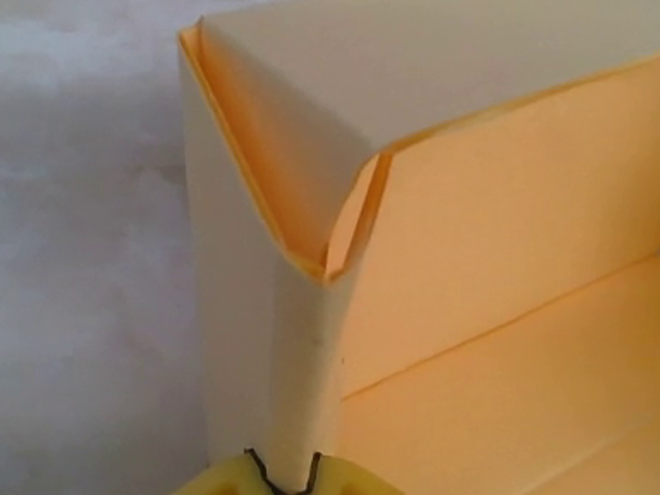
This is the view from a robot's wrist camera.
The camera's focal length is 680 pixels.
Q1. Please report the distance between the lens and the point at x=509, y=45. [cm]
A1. 7.9 cm

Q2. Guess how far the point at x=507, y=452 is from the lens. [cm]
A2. 16.1 cm

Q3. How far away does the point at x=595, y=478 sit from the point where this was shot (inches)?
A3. 6.3 in

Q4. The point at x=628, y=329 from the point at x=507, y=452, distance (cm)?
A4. 5.3 cm

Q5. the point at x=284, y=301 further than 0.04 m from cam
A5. yes

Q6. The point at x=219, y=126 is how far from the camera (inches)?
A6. 3.1 in

